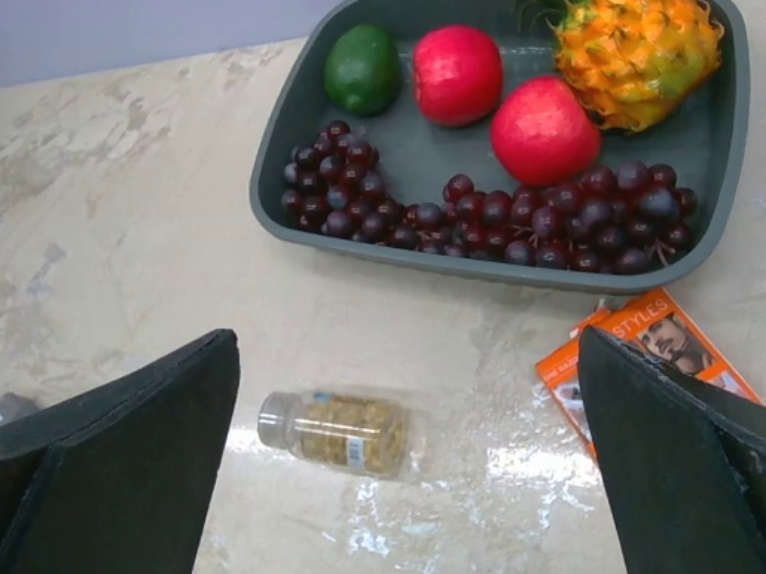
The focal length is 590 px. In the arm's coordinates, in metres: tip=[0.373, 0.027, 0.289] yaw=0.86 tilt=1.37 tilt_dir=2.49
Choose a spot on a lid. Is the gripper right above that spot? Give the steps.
Lid: pixel (275, 409)
Going straight down, the gripper lands at: (534, 486)
Error right in the picture ~ -0.166 m
Error up in the picture ~ 0.050 m
Picture right, in the arm's axes = (cos(yaw), sin(yaw)) = (cos(0.86), sin(0.86)) = (0.652, 0.758)
Picture up, in the arm's axes = (-sin(yaw), cos(yaw)) = (-0.758, 0.652)
Move = error right * picture right + error up * picture up = -0.166 * (0.652, 0.758) + 0.050 * (-0.758, 0.652) = (-0.146, -0.093) m
Goal = tip + move = (0.373, 0.027) + (-0.146, -0.093) = (0.227, -0.066) m
Distance to move = sqrt((-0.146)**2 + (-0.093)**2) = 0.173 m
Lined up (within 0.02 m)? 0.173 >= 0.02, so no
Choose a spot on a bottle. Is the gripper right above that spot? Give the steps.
Bottle: pixel (359, 436)
Going straight down, the gripper lands at: (534, 486)
Error right in the picture ~ -0.101 m
Error up in the picture ~ 0.027 m
Picture right, in the arm's axes = (cos(yaw), sin(yaw)) = (cos(0.86), sin(0.86)) = (0.652, 0.758)
Picture up, in the arm's axes = (-sin(yaw), cos(yaw)) = (-0.758, 0.652)
Move = error right * picture right + error up * picture up = -0.101 * (0.652, 0.758) + 0.027 * (-0.758, 0.652) = (-0.086, -0.059) m
Goal = tip + move = (0.373, 0.027) + (-0.086, -0.059) = (0.287, -0.032) m
Distance to move = sqrt((-0.086)**2 + (-0.059)**2) = 0.104 m
Lined up (within 0.02 m)? 0.104 >= 0.02, so no
